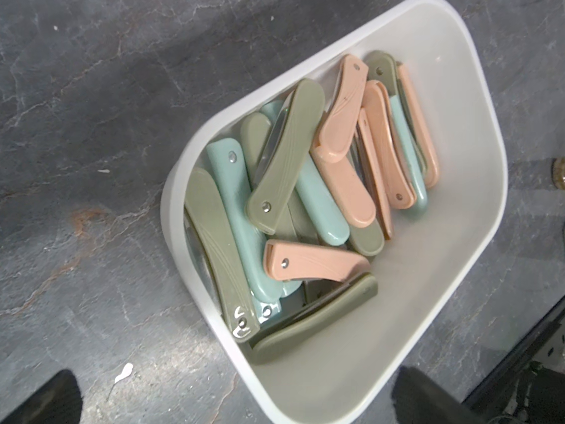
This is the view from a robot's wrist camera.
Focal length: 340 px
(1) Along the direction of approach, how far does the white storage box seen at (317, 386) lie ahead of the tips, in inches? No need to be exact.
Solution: 2 inches
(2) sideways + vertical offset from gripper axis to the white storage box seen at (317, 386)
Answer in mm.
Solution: 46 millimeters right, 87 millimeters down
